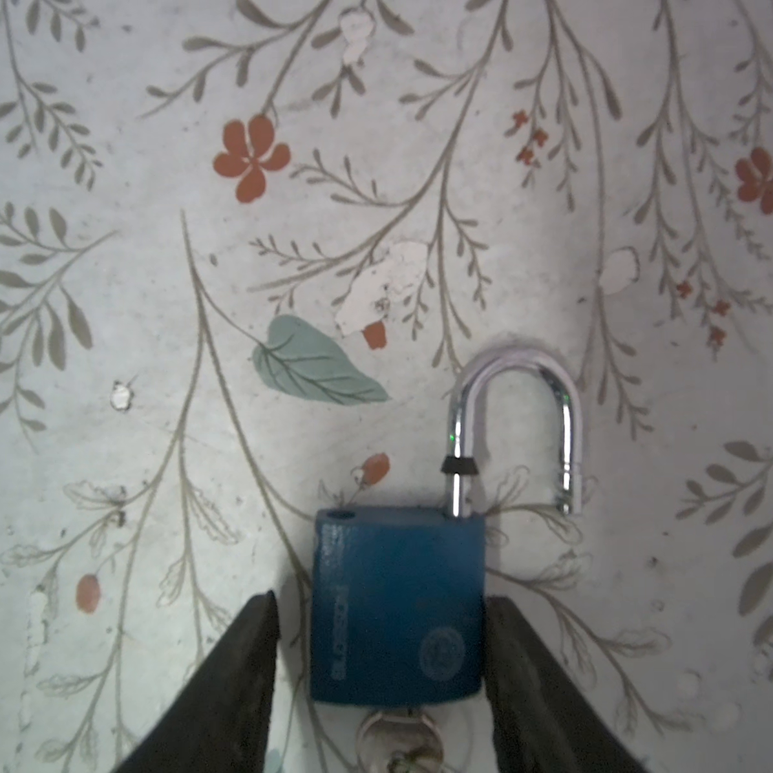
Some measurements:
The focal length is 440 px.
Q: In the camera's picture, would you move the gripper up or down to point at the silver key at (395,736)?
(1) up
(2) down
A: (2) down
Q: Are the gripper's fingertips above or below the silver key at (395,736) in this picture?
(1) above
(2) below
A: (1) above
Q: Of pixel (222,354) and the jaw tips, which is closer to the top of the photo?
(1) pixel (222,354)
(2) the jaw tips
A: (1) pixel (222,354)
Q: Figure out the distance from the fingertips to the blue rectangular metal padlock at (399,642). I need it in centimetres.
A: 0.7 cm
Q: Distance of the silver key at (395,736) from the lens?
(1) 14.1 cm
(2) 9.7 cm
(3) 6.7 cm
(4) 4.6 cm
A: (2) 9.7 cm
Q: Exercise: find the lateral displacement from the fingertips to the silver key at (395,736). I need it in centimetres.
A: 0.4 cm right
